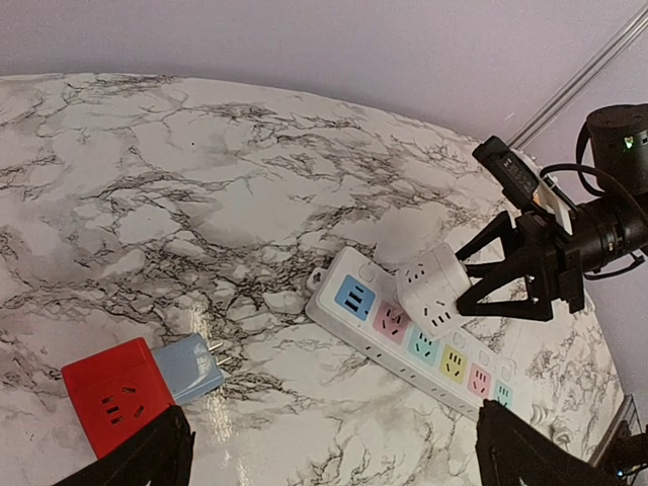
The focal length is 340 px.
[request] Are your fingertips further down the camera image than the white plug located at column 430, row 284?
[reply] Yes.
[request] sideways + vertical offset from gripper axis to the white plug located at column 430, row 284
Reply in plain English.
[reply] In gripper coordinates, pointing the fingers straight at the white plug located at column 430, row 284 calls for a shift of 7.7 centimeters right and 4.5 centimeters down.
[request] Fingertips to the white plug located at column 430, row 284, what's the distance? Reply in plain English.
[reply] From the end effector fingertips to the white plug located at column 430, row 284 it is 18.5 centimeters.
